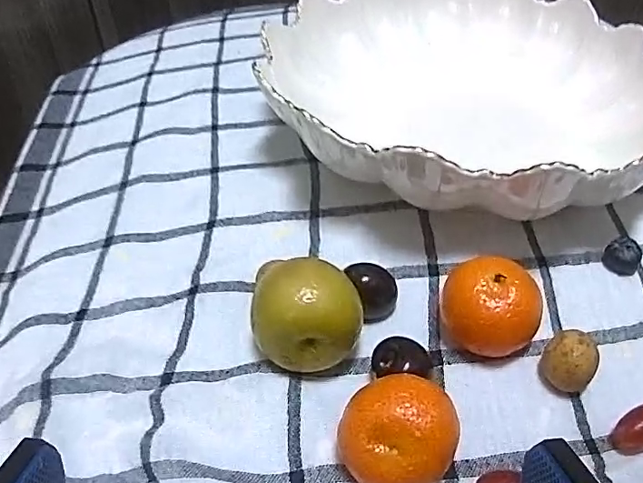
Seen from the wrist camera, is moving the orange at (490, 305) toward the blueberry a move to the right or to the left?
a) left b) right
b
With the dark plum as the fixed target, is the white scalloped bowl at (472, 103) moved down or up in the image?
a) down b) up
a
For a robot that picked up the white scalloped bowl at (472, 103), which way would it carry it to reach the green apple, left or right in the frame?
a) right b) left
b
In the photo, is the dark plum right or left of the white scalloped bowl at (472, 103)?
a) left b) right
a
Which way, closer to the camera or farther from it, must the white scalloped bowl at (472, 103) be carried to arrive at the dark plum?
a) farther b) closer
b
